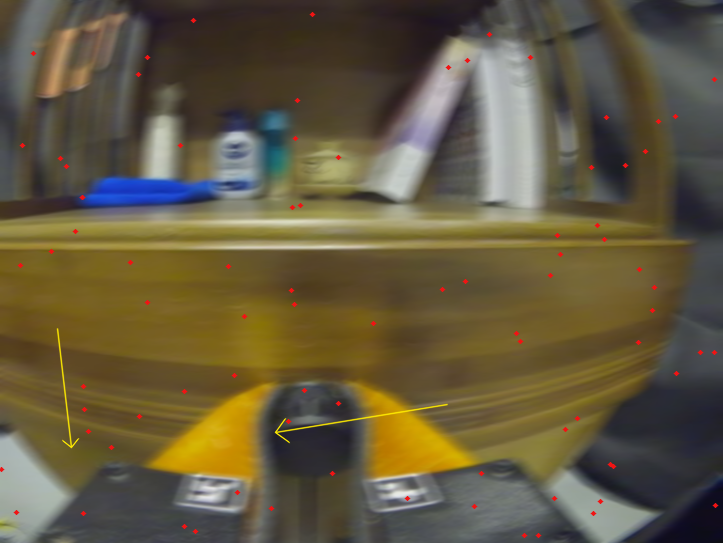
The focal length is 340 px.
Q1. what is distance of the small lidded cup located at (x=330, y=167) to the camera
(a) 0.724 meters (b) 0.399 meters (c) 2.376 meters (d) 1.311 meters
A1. (b) 0.399 meters

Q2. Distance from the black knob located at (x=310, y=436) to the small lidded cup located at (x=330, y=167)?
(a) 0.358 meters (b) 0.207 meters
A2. (a) 0.358 meters

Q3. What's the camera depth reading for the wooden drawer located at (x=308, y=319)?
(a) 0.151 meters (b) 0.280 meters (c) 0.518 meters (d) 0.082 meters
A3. (a) 0.151 meters

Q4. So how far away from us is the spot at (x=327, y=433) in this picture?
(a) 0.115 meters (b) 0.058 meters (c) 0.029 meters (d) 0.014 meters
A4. (a) 0.115 meters

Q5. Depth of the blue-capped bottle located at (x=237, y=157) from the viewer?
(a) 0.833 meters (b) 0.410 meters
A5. (b) 0.410 meters

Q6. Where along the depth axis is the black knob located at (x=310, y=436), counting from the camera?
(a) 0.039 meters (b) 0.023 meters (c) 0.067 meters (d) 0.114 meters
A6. (d) 0.114 meters

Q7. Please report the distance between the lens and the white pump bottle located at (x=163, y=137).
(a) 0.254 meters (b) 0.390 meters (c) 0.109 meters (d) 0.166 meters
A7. (b) 0.390 meters

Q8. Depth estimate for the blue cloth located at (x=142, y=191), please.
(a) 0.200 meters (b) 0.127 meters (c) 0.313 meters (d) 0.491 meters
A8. (c) 0.313 meters

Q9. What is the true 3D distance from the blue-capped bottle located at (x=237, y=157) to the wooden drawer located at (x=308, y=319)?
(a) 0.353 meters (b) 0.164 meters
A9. (a) 0.353 meters

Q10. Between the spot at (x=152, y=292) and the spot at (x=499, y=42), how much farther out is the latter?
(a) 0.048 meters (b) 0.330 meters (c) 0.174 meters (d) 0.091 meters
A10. (c) 0.174 meters

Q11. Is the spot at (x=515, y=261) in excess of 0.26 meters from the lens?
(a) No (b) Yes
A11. (a) No

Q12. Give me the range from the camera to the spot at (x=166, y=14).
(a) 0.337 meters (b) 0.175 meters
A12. (a) 0.337 meters

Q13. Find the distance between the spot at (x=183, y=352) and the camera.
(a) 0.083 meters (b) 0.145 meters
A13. (b) 0.145 meters

